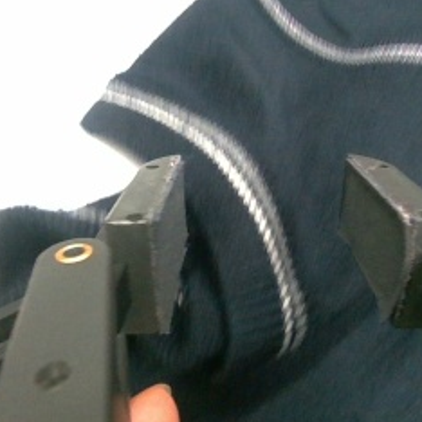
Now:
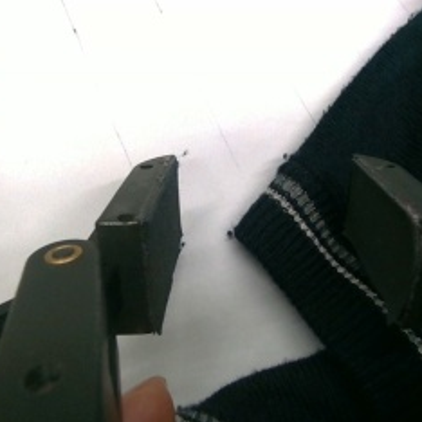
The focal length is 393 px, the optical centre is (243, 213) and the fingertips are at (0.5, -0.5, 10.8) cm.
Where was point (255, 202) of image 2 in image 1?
[94, 104]
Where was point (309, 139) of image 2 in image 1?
[137, 64]
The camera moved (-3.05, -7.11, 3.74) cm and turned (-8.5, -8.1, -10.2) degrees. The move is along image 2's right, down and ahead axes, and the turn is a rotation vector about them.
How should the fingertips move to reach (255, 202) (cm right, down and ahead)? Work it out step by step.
In image 1: (94, 104)
Lens distortion: small
Without the rotation = (94, 104) rotated by (8.5, 8.1, 10.2) degrees = (175, 23)
Parallax in y = 23 − 202 = -179 px
Pixels from centre = 23 − 213 = -190 px
Depth = (focal length × move down − pixels from centre × move ahead) ÷ parallax = (393 × (-7.11) − (-190) × 3.74) ÷ (-179) = (-2794.23 − (-710.6)) ÷ (-179) = -2083.63 ÷ (-179) = 11.6 cm
Right of the camera = (x − centre x) × depth ÷ focal length = (255 − 243) × 11.6 ÷ 393 = 0.4 cm
Down from the camera = (y − centre y) × depth ÷ focal length = (202 − 213) × 11.6 ÷ 393 = -0.3 cm
Offset = (right, down, depth) − fingertips = (0.4, -0.3, 11.6) − (0.5, -0.5, 10.8) = (-0.1, 0.2, 0.8) cm
Is that point where the fingertips would close? maybe
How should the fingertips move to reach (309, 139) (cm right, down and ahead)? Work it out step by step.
In image 1: (137, 64)
Lens distortion: small
Without the rotation = (137, 64) rotated by (8.5, 8.1, 10.2) degrees = (223, -15)
Parallax in y = -15 − 139 = -154 px
Pixels from centre = -15 − 213 = -228 px
Depth = (focal length × move down − pixels from centre × move ahead) ÷ parallax = (393 × (-7.11) − (-228) × 3.74) ÷ (-154) = (-2794.23 − (-852.72)) ÷ (-154) = -1941.51 ÷ (-154) = 12.6 cm
Right of the camera = (x − centre x) × depth ÷ focal length = (309 − 243) × 12.6 ÷ 393 = 2.1 cm
Down from the camera = (y − centre y) × depth ÷ focal length = (139 − 213) × 12.6 ÷ 393 = -2.4 cm
Offset = (right, down, depth) − fingertips = (2.1, -2.4, 12.6) − (0.5, -0.5, 10.8) = (1.6, -1.9, 1.8) cm
Is that point where the fingertips would close? no
